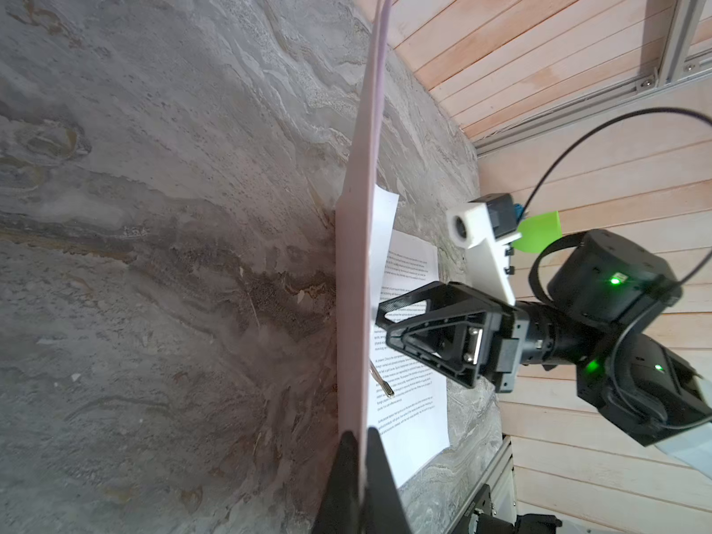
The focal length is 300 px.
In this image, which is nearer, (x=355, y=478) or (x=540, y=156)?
(x=355, y=478)

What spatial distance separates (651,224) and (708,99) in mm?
234

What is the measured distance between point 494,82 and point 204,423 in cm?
74.7

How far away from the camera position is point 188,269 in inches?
8.21

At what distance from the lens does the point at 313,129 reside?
324mm

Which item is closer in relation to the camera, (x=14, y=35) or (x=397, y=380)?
(x=14, y=35)

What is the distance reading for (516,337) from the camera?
0.728 feet

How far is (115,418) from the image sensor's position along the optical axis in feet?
0.55

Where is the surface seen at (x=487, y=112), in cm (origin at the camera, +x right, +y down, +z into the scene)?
(31.6, -34.5, 72.7)

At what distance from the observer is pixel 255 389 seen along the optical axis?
0.773ft

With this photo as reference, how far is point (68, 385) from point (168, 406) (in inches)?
2.06

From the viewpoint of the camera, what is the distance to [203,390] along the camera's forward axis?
8.10 inches

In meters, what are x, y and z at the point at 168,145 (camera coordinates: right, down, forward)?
(-0.129, -0.078, 0.210)

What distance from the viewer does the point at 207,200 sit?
22.5 centimetres

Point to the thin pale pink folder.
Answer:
(353, 277)

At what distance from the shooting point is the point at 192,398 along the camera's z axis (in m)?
0.20

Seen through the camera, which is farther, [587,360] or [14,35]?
[587,360]

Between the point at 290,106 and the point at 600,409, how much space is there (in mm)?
381
